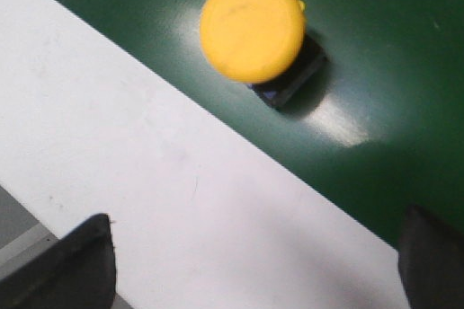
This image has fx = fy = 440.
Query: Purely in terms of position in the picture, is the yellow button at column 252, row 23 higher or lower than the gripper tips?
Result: higher
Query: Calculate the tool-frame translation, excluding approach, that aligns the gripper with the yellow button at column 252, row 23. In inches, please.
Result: left by 0.2 inches; up by 2.0 inches
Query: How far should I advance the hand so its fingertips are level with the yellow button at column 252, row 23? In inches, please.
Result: 2.2 inches
